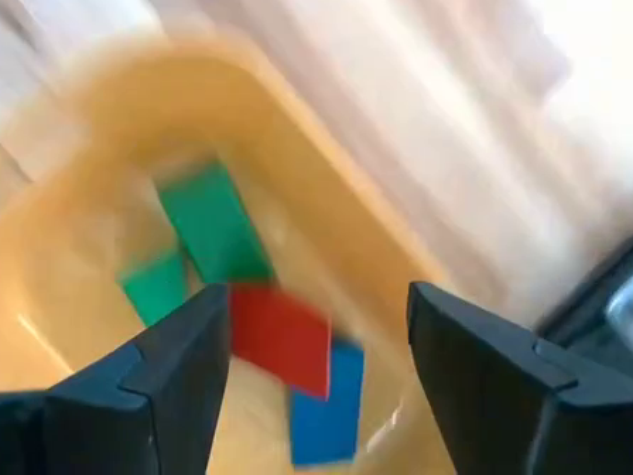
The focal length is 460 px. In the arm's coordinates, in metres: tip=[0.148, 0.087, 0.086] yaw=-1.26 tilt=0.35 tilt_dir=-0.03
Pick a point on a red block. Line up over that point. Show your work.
Red block: at (280, 331)
Going straight down, the gripper lands at: (276, 255)
Gap right in the picture: about -0.001 m
Gap up in the picture: about -0.030 m
Picture right, in the arm's axes = (cos(yaw), sin(yaw)) = (cos(-1.26), sin(-1.26)) = (0.306, -0.952)
Picture up, in the arm's axes = (-sin(yaw), cos(yaw)) = (0.952, 0.306)
Move = gap right * picture right + gap up * picture up = -0.001 * (0.306, -0.952) + (-0.030) * (0.952, 0.306) = (-0.029, -0.008) m
Goal = tip + move = (0.148, 0.087) + (-0.029, -0.008) = (0.119, 0.079) m
Length of the move = sqrt((-0.029)^2 + (-0.008)^2) = 0.030 m
Lined up to begin with (within 0.02 m)? 0.030 >= 0.02, so no
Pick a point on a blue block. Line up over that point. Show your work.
Blue block: at (324, 419)
Going straight down, the gripper lands at: (276, 255)
Gap right in the picture: about 0.022 m
Gap up in the picture: about -0.076 m
Picture right, in the arm's axes = (cos(yaw), sin(yaw)) = (cos(-1.26), sin(-1.26)) = (0.306, -0.952)
Picture up, in the arm's axes = (-sin(yaw), cos(yaw)) = (0.952, 0.306)
Move = gap right * picture right + gap up * picture up = 0.022 * (0.306, -0.952) + (-0.076) * (0.952, 0.306) = (-0.066, -0.044) m
Goal = tip + move = (0.148, 0.087) + (-0.066, -0.044) = (0.082, 0.043) m
Length of the move = sqrt((-0.066)^2 + (-0.044)^2) = 0.079 m
Lined up to begin with (within 0.02 m)? 0.079 >= 0.02, so no
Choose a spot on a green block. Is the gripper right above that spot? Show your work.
Green block: at (202, 204)
Going straight down, the gripper lands at: (276, 255)
Gap right in the picture: about -0.033 m
Gap up in the picture: about 0.023 m
Picture right, in the arm's axes = (cos(yaw), sin(yaw)) = (cos(-1.26), sin(-1.26)) = (0.306, -0.952)
Picture up, in the arm's axes = (-sin(yaw), cos(yaw)) = (0.952, 0.306)
Move = gap right * picture right + gap up * picture up = -0.033 * (0.306, -0.952) + 0.023 * (0.952, 0.306) = (0.012, 0.038) m
Goal = tip + move = (0.148, 0.087) + (0.012, 0.038) = (0.160, 0.125) m
Length of the move = sqrt(0.012^2 + 0.038^2) = 0.040 m
Lined up (within 0.02 m)? 0.040 >= 0.02, so no
